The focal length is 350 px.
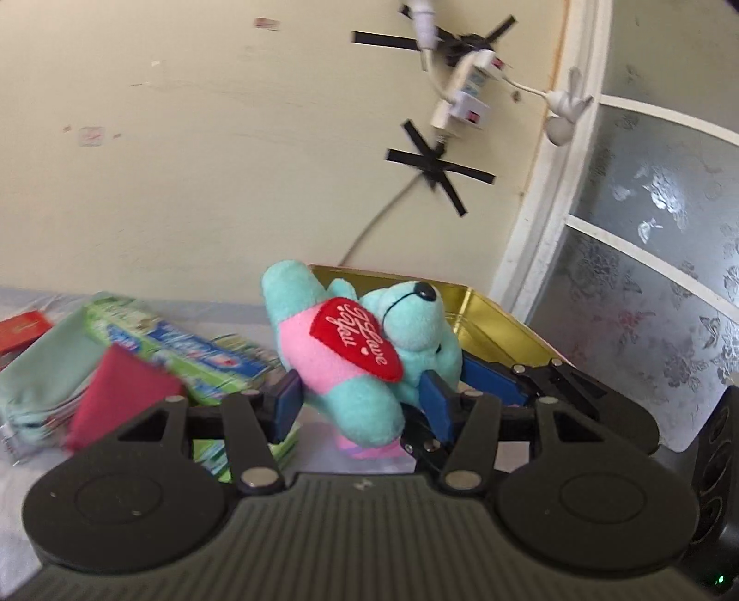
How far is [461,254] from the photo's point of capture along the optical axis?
0.636 m

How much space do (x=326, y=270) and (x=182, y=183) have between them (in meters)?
0.240

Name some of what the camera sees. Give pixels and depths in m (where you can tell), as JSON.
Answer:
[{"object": "pale green pouch", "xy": [42, 365]}, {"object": "open biscuit tin", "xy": [490, 324], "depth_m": 0.551}, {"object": "small red box", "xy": [21, 328]}, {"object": "teal plush bear", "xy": [365, 356], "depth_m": 0.148}, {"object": "power strip", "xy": [462, 93], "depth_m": 0.405}, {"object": "magenta pouch", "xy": [120, 393], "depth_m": 0.180}]

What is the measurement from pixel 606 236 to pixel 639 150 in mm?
186

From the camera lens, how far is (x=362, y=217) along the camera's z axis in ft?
1.676

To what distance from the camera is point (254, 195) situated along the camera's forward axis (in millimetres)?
426

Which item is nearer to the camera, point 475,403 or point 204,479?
point 204,479

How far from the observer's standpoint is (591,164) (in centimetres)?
53.8

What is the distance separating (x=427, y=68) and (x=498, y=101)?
0.712 feet

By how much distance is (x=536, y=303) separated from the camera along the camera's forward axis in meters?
0.674

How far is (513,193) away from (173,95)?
61.6cm

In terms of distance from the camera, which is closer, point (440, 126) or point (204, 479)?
point (204, 479)

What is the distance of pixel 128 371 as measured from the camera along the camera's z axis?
0.653 ft

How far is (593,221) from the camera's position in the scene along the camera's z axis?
54.8cm

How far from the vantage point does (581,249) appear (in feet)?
1.888

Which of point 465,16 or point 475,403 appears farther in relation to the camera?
point 465,16

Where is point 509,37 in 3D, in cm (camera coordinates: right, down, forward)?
(27.2, -47.8, 45.4)

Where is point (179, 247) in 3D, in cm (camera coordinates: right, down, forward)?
(-24.0, -6.8, 41.1)
